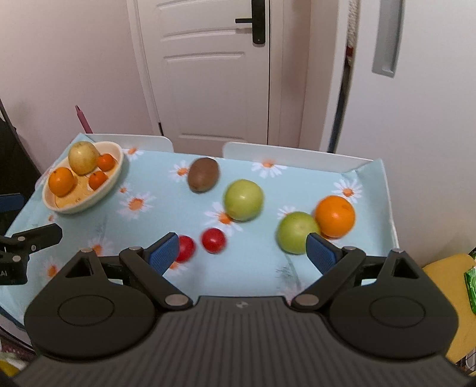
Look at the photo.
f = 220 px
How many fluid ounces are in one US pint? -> 16 fluid ounces
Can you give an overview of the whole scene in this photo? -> A table with a pale, flower-patterned covering holds loose round produce in green, red, brown and orange, with a filled dish off to one side. Dark gripper parts reach in from the lower edge of the view. White cabinet-like doors stand behind the table.
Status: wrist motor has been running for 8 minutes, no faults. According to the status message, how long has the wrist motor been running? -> The wrist motor has been running for 8 minutes.
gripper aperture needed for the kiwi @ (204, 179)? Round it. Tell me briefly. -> Something like 5 cm.
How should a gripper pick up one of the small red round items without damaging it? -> Gently, with a light, even squeeze.
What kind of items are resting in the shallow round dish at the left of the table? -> Several orange and brownish round, fruit-like items are in the dish.
